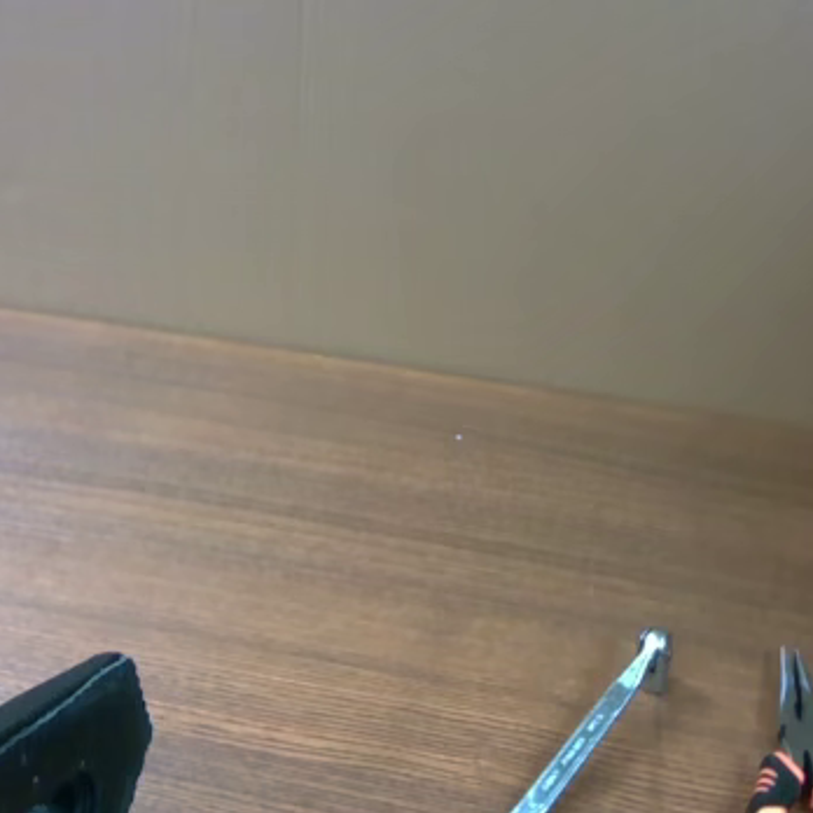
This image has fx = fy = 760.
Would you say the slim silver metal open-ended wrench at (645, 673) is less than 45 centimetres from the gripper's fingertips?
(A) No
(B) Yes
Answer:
(B)
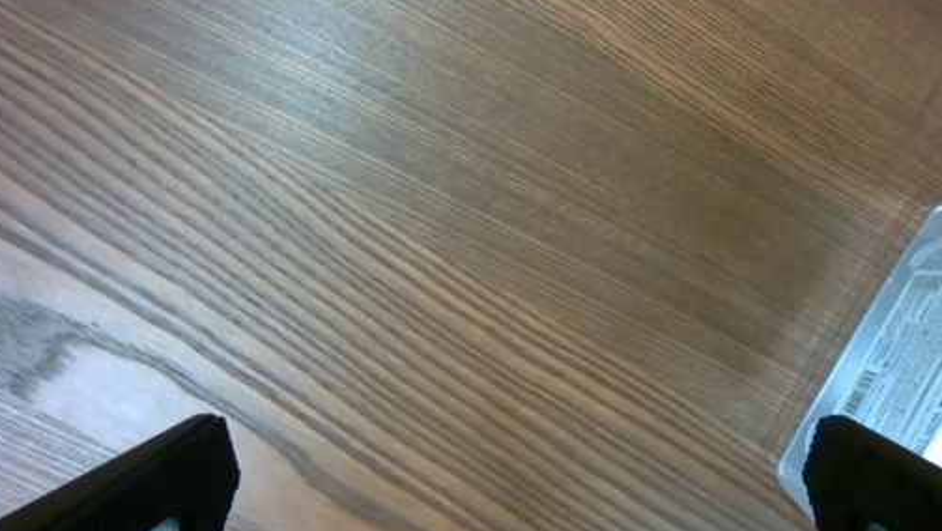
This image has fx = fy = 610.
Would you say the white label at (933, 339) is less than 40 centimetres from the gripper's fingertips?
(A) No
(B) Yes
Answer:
(B)
